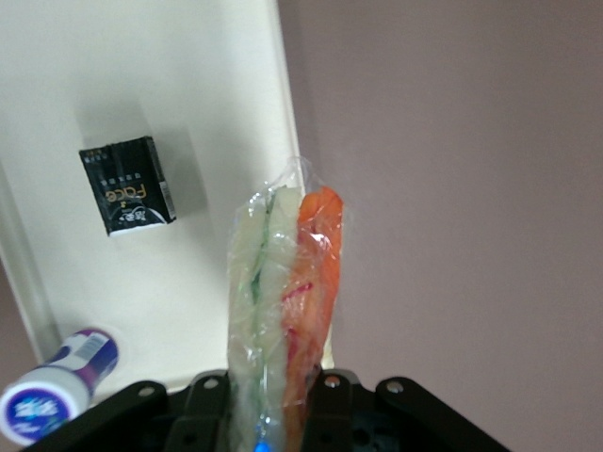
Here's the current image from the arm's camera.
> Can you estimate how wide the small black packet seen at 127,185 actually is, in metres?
0.055 m
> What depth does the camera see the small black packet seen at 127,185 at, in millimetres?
288 mm
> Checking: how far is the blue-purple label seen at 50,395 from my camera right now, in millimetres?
261 mm
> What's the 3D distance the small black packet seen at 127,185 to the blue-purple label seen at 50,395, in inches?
6.4 in
